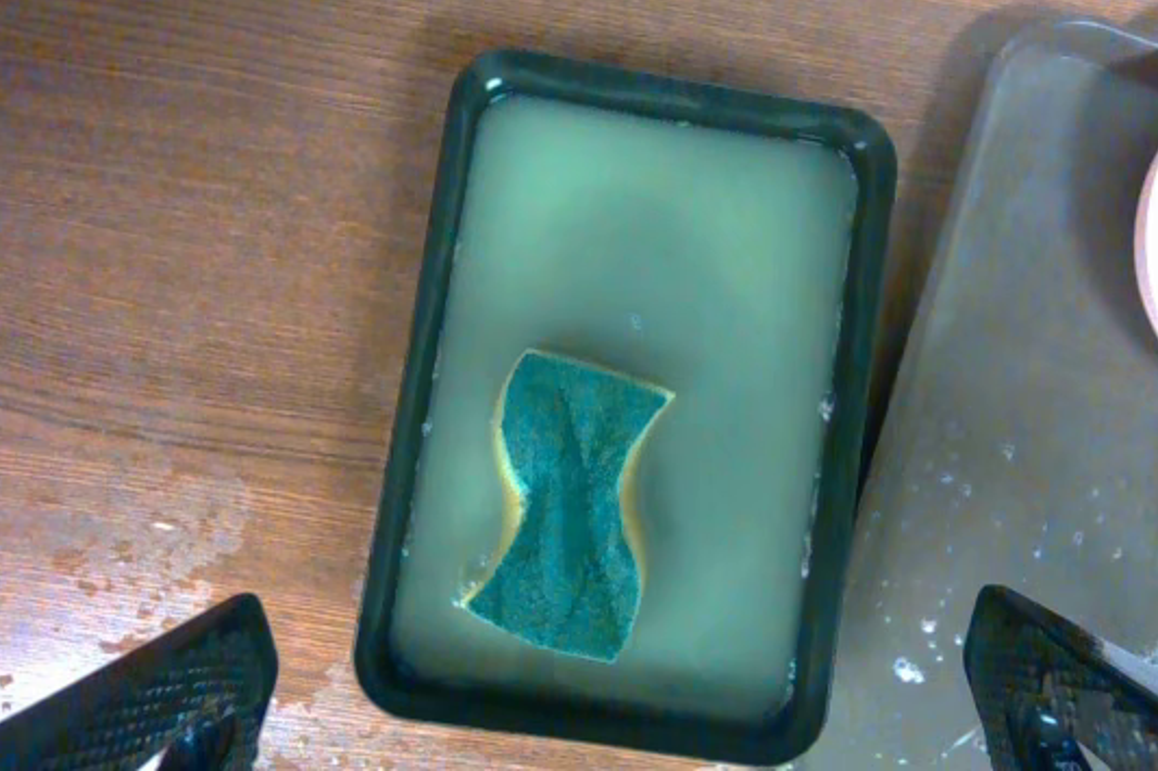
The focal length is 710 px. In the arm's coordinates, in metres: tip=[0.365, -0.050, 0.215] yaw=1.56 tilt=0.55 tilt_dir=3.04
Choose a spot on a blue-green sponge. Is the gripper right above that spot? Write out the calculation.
Blue-green sponge: pixel (570, 507)
Going straight down, the gripper lands at: (597, 509)
Gap right in the picture ≈ -0.011 m
Gap up in the picture ≈ 0.001 m
Picture right, in the arm's axes = (cos(yaw), sin(yaw)) = (cos(1.56), sin(1.56)) = (0.011, 1.000)
Picture up, in the arm's axes = (-sin(yaw), cos(yaw)) = (-1.000, 0.011)
Move = gap right × picture right + gap up × picture up = -0.011 × (0.011, 1.000) + 0.001 × (-1.000, 0.011) = (-0.001, -0.011) m
Goal = tip + move = (0.365, -0.050) + (-0.001, -0.011) = (0.364, -0.061) m
Distance to move = √((-0.001)² + (-0.011)²) = 0.011 m
Lined up (within 0.02 m)? 0.011 < 0.02, so yes
